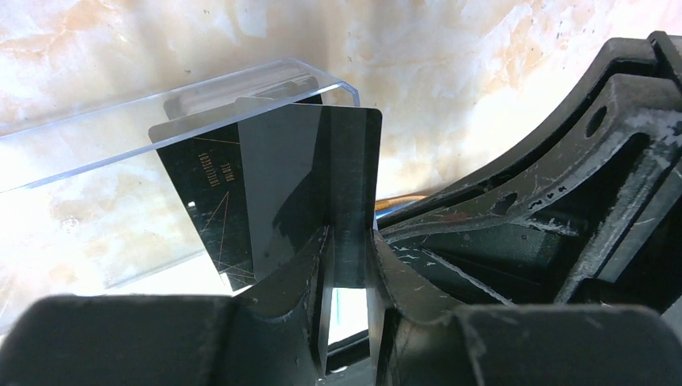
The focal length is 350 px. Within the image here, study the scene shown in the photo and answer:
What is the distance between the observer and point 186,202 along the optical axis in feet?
0.45

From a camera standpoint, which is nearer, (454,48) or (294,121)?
(294,121)

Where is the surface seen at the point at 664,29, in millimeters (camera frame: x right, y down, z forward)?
(251, -129, 272)

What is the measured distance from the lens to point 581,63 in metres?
0.25

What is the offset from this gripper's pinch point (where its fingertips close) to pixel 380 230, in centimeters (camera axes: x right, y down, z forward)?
(1.5, -0.3, 0.6)

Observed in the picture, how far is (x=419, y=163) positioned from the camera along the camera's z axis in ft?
0.77

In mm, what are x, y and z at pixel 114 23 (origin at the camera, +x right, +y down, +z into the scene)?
(-91, -66, 134)

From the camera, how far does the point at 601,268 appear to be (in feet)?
0.31

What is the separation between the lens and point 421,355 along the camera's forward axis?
0.166 feet

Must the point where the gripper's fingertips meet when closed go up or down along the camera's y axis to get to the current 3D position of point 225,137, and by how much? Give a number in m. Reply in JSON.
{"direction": "up", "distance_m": 0.040}

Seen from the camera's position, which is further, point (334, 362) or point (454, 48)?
point (334, 362)

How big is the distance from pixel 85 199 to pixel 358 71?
0.481ft

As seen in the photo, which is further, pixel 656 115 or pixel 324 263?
pixel 324 263

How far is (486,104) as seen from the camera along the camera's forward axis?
23.3cm

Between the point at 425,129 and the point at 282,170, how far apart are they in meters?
0.12

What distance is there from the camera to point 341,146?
135 mm

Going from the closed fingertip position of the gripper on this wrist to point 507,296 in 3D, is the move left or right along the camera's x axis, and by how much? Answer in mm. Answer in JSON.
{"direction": "right", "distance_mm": 58}

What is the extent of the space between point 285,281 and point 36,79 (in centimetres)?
13.1

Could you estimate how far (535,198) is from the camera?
0.304 ft

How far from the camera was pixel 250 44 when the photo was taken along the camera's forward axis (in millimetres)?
158

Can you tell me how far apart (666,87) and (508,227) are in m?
0.06

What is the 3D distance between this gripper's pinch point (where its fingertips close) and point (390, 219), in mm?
23

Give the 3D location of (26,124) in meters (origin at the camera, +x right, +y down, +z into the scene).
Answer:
(-0.129, -0.028, 0.138)

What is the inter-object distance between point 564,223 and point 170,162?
130 mm

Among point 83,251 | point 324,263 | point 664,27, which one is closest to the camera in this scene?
point 324,263

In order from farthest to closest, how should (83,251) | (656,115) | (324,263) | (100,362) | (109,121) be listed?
(83,251) > (109,121) > (324,263) > (656,115) > (100,362)

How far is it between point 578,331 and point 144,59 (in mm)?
169
